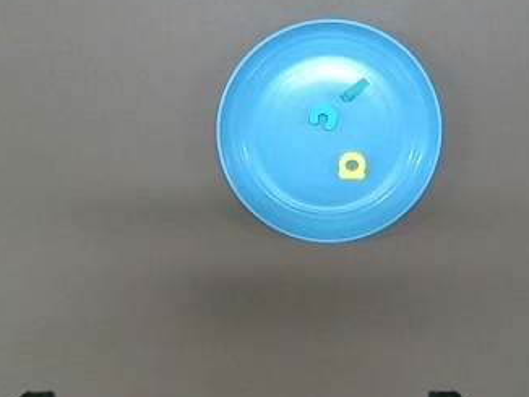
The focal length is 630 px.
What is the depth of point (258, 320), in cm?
60.6
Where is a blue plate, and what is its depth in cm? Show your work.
Pixel: (328, 112)
Opposite edges: (218, 131), (440, 131)
Span in the image = 440 - 218 = 222 px
Actual span ≈ 19.5 cm
Distance from the camera = focal length * actual span / span in the image = 630 * 19.5 / 222 = 55.3 cm
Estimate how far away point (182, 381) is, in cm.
61.8
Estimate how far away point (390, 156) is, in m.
0.570
